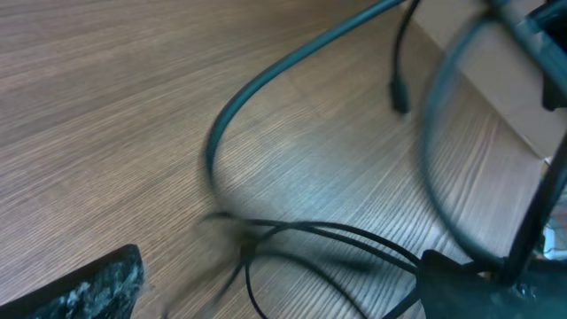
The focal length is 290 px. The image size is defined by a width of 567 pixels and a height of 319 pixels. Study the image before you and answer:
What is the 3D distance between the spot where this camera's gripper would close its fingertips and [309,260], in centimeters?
24.3

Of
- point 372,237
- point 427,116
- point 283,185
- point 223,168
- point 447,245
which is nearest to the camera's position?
point 223,168

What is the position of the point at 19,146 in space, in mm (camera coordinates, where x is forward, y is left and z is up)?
(251, 234, 12)

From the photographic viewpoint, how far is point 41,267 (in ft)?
0.736

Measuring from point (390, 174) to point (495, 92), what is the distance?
44.9cm

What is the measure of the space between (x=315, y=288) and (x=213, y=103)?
0.247 metres

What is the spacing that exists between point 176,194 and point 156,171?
0.032 meters

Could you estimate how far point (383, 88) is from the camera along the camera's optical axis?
0.524 m

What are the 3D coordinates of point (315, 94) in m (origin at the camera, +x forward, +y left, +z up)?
(0.440, -0.049, 0.101)

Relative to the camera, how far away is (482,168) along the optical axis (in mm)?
557

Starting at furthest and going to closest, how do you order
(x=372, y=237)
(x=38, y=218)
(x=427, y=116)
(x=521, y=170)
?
(x=521, y=170) > (x=427, y=116) > (x=372, y=237) > (x=38, y=218)

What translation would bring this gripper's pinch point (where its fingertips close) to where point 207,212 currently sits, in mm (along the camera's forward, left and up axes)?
(202, 78, -20)

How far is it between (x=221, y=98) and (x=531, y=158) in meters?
0.728

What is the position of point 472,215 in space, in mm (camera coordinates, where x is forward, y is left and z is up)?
(483, -320, -94)

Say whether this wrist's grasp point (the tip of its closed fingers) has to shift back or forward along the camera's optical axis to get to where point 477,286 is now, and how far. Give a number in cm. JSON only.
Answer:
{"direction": "back", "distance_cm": 2.6}

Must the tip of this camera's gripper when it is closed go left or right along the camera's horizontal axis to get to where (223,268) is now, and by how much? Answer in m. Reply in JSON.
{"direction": "left", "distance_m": 0.058}

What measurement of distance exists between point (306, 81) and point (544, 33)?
31.5 centimetres

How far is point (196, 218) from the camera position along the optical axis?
29.0cm

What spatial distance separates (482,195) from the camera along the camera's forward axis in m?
0.520

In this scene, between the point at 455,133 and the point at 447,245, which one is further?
the point at 455,133

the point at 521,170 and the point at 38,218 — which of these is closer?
the point at 38,218

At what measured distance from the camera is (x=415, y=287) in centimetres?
37.0

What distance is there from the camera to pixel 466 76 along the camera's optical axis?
0.693 m

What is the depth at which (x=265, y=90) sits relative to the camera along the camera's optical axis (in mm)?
400

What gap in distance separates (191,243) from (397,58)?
536 millimetres

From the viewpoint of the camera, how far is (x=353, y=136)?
1.435ft
